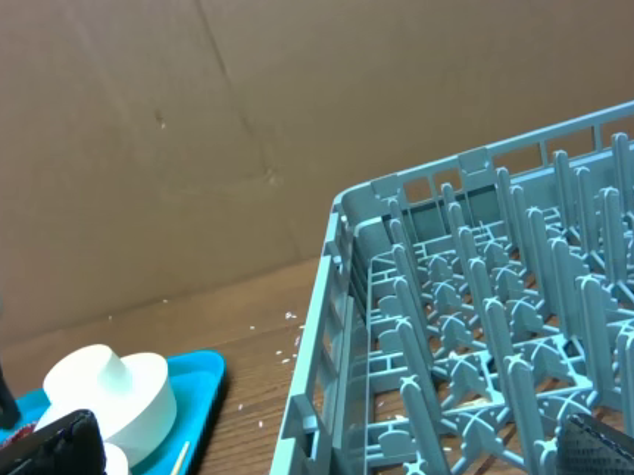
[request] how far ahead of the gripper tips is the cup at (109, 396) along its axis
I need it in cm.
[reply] Approx. 23.0 centimeters
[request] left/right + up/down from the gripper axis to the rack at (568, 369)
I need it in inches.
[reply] Right 6.2 inches, then down 4.9 inches
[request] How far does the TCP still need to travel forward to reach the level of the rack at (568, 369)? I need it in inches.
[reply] Approx. 7.3 inches
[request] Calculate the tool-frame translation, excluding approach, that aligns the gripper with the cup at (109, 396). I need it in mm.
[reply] Left 177 millimeters, then down 185 millimeters
